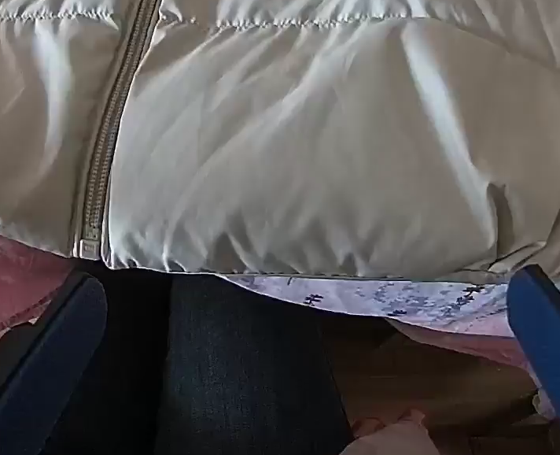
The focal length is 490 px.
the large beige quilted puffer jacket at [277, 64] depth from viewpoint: 6.2 in
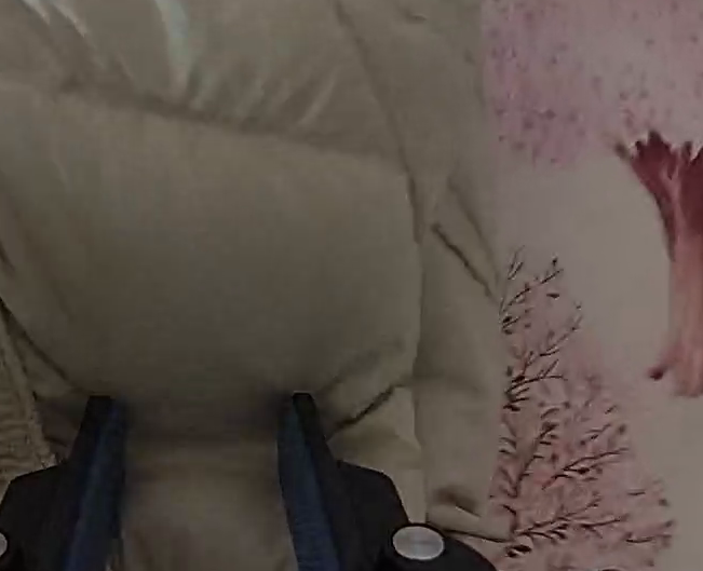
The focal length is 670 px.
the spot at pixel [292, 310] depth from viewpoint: 4.5 in
